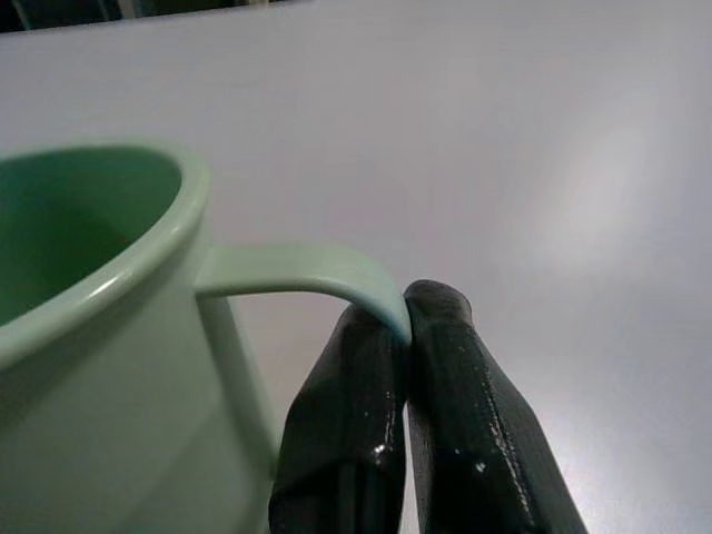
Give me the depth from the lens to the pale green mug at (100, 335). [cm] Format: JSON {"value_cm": 6.4}
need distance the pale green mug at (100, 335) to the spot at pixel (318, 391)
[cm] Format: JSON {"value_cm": 3.2}
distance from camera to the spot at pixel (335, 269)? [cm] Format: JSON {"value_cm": 7.6}
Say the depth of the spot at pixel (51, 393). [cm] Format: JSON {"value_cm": 6.3}
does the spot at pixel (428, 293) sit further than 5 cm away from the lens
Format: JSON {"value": true}
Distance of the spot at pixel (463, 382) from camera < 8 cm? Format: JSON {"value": true}
